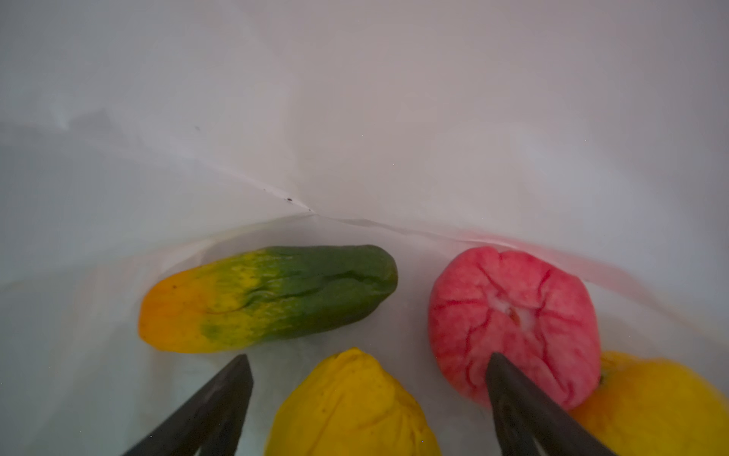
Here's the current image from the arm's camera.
Q1. Where do I need to move, side to side and up and down, to be pointing at the orange-green fruit @ (654, 409), in meters?
A1. Right: 0.099 m, down: 0.004 m.

Q2. The red fruit @ (512, 306) right of the gripper? (yes/no)
A2. Yes.

Q3. How far ahead of your fingertips is the red fruit @ (512, 306), counting only the way the gripper faces, in meters?
A3. Approximately 0.021 m.

